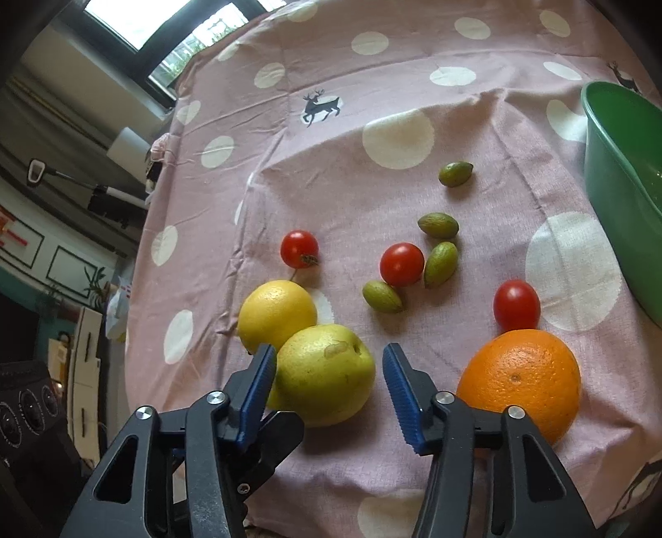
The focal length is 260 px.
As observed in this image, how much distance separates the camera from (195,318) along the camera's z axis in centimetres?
26.5

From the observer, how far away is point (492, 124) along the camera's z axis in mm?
154

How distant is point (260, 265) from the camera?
221mm

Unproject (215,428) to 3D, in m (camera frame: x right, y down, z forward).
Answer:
(-0.034, 0.044, 0.063)

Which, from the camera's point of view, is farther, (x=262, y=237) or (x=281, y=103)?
(x=281, y=103)

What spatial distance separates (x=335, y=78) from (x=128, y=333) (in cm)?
55.1

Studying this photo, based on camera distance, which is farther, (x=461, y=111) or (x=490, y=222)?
(x=461, y=111)

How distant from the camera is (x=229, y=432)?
6.5 cm

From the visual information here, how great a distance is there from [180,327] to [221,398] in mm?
247

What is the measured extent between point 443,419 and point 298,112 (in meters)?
0.414

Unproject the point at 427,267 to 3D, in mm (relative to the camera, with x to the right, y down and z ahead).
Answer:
(61, -10, 149)

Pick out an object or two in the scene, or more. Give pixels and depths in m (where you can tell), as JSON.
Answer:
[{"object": "yellow-green pear", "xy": [325, 375], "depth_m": 0.114}, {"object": "green plastic bowl", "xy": [620, 183]}, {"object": "orange", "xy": [523, 382], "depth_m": 0.071}]

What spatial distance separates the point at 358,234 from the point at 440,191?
0.076m

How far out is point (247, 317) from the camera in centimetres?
15.6

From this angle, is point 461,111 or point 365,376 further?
point 461,111

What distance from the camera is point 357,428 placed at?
138 millimetres

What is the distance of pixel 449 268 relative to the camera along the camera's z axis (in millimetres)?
144

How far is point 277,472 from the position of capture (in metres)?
0.117
